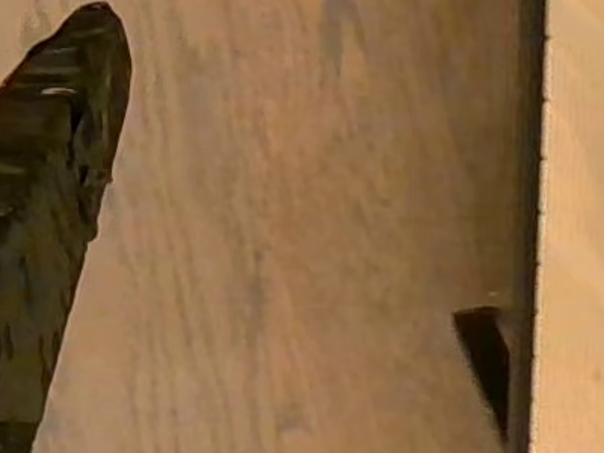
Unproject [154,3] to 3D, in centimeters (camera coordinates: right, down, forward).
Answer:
(-5.8, -8.8, 38.4)

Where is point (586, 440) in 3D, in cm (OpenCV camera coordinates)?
(8.9, 6.6, 30.5)

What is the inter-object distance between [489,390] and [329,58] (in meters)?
0.172

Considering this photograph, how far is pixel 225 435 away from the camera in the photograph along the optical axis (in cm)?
51.0

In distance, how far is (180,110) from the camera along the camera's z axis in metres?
0.411

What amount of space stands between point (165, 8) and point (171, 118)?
49mm

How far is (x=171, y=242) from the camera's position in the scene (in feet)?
1.456

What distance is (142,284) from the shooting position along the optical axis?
0.453m

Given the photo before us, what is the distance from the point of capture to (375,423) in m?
0.522

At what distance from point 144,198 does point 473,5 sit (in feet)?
0.535

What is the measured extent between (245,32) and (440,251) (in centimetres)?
14.6

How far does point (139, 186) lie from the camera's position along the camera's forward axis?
42.7 cm

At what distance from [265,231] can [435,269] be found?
0.285 ft

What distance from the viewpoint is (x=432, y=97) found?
424 mm

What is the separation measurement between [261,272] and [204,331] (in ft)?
0.133

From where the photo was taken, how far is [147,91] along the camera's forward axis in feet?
1.324

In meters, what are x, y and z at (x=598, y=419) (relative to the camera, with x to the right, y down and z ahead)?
(0.088, 0.057, 0.291)

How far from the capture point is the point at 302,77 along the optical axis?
16.16 inches
